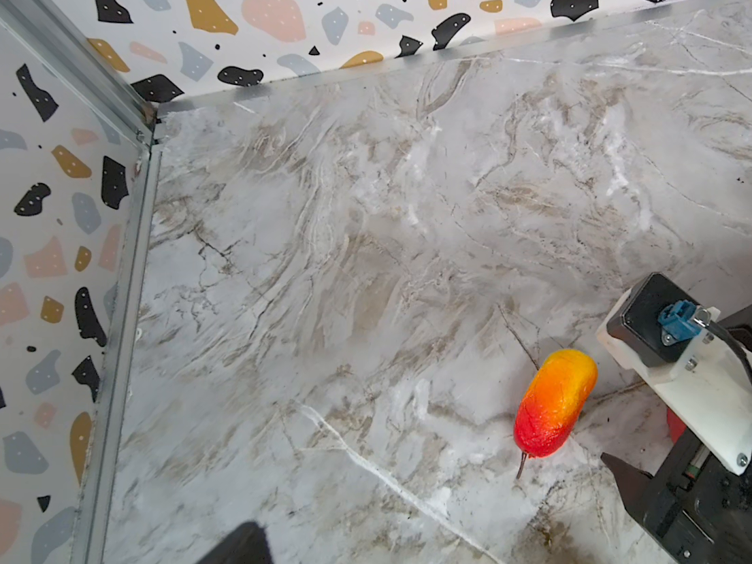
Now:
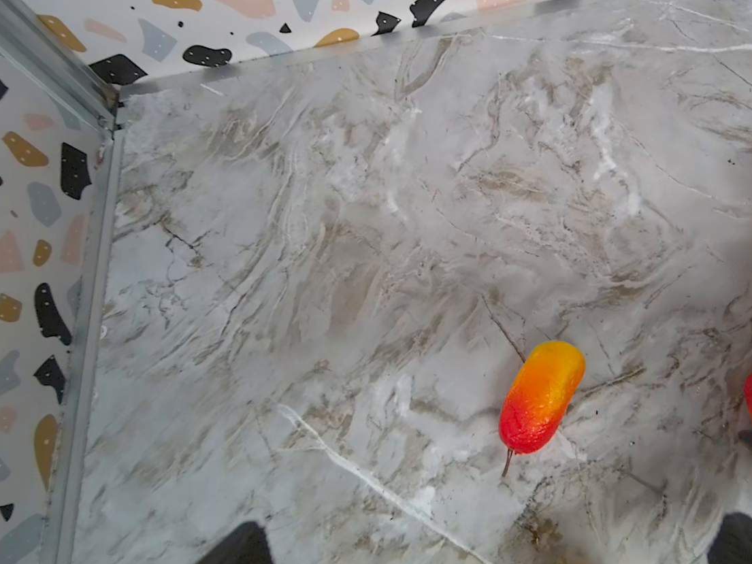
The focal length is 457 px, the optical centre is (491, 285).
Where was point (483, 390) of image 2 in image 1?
[498, 395]
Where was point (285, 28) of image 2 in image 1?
[314, 50]
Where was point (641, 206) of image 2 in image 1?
[652, 221]
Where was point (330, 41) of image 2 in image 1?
[355, 62]
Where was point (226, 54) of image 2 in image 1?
[258, 75]
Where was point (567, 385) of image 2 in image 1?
[580, 392]
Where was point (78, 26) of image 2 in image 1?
[124, 48]
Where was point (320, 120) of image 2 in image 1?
[345, 136]
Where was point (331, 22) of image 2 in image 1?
[357, 45]
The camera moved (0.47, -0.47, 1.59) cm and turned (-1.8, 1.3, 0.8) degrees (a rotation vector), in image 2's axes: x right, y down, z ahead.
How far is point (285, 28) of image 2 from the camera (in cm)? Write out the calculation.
Match in image 1: (314, 50)
Lens distortion: small, but non-square pixels can throw off triangulation
Depth ≈ 49.4 cm
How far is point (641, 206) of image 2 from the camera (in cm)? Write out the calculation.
Match in image 1: (652, 221)
Lens distortion: small
With the camera's turn undone = (652, 221) rotated by (1.8, -1.3, -0.8) degrees = (640, 205)
Shift in x = 640 - 641 = -1 px, too small to triangulate
Depth ≈ 40.2 cm
